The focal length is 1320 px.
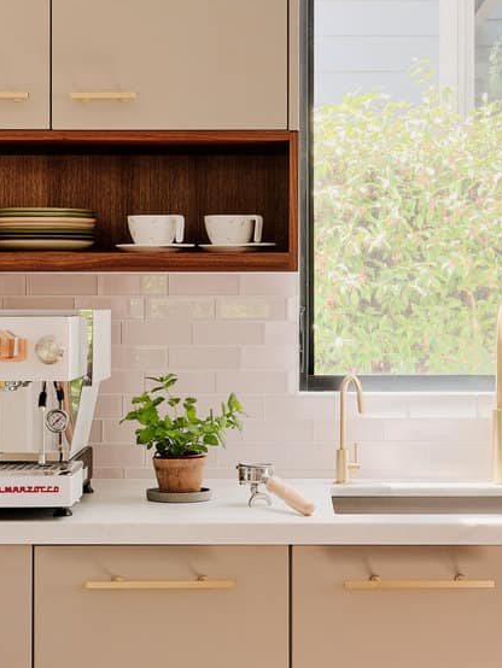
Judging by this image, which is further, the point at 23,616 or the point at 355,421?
the point at 355,421

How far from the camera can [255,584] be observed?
2488mm

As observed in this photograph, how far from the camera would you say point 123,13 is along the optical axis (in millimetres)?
2706

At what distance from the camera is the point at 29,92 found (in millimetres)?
2723

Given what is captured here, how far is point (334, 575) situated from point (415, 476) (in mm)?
610

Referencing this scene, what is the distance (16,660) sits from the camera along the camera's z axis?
2500mm

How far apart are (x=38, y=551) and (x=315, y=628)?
0.54 meters

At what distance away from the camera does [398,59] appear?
315 centimetres

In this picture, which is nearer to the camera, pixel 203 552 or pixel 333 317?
pixel 203 552

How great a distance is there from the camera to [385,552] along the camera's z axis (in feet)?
8.14

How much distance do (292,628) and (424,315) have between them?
3.11ft

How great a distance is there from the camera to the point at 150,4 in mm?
2705

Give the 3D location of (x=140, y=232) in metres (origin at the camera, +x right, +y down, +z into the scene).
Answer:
(-0.23, -0.22, 2.82)

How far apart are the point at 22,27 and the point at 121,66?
0.22m

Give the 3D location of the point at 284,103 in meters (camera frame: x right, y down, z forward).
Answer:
(0.07, -0.48, 2.71)

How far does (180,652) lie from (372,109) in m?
1.37

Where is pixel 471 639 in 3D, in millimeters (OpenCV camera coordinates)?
(411, 570, 2477)

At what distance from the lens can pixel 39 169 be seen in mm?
3070

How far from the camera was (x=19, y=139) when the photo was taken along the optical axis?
2746 mm

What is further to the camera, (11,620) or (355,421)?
(355,421)

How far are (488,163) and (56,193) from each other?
1.02 meters
